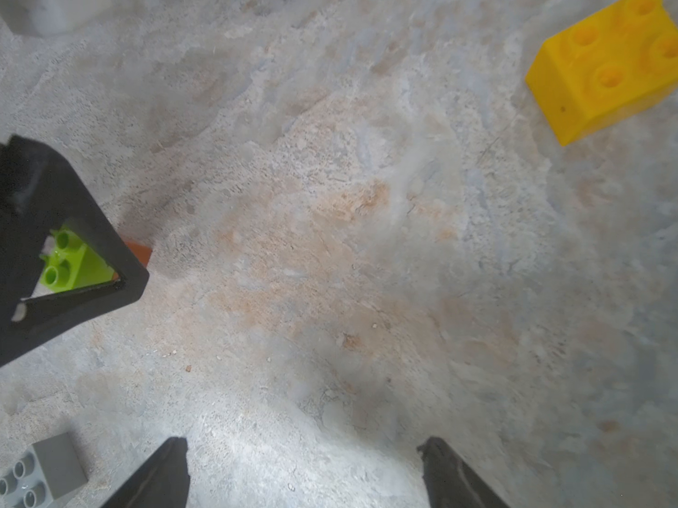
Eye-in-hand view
lateral and vertical gripper move to the yellow brick at x=610, y=64 (cm) = 10 to the right, then 10 up
forward gripper travel left to the yellow brick at x=610, y=64 (cm) = 6
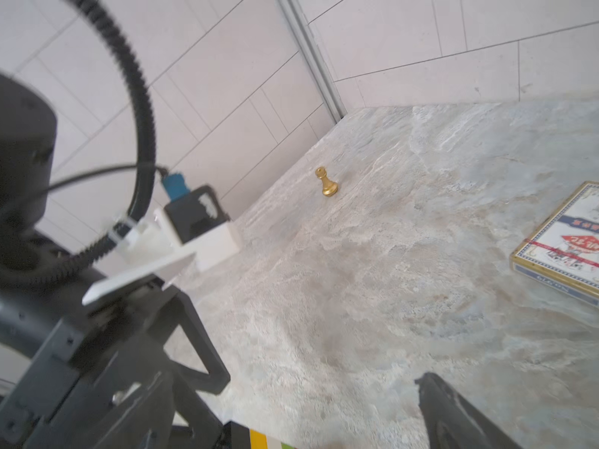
lateral and vertical gripper move to the printed card box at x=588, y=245 (cm) = 21 to the right, then 0 up
forward gripper travel left to the small brass pawn (cm) = 38
